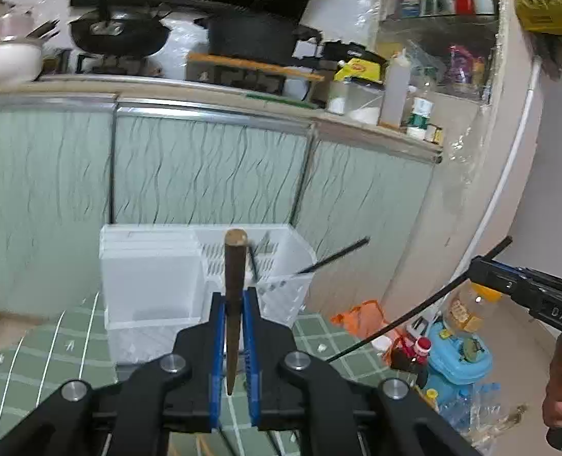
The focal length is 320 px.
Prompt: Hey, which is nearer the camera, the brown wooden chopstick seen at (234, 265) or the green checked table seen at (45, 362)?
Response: The brown wooden chopstick.

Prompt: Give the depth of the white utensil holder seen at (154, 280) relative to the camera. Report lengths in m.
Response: Approximately 0.301 metres.

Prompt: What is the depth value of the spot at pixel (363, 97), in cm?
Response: Estimated at 80.6 centimetres.

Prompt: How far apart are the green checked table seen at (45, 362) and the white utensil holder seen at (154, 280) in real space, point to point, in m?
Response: Looks like 0.212 metres.

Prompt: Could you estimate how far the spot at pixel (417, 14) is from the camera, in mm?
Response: Maybe 938 millimetres.

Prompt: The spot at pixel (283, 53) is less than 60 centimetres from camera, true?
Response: No

